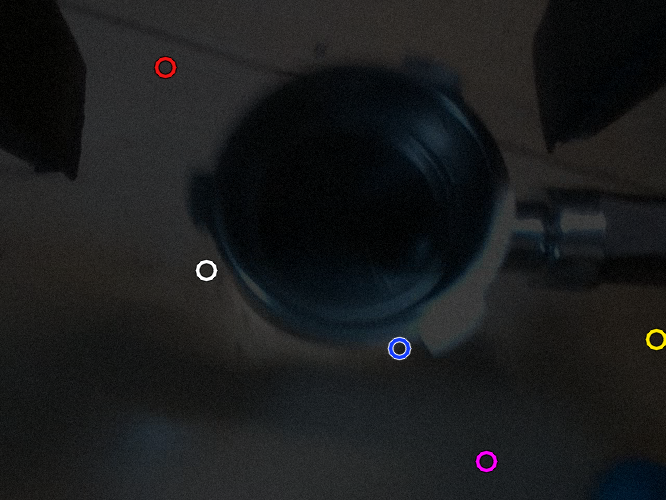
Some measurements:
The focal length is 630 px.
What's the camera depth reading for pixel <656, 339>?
298 mm.
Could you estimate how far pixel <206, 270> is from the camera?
236 mm.
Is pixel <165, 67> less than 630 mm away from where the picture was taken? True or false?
True.
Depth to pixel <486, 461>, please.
249 mm.
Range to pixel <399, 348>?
252 mm.
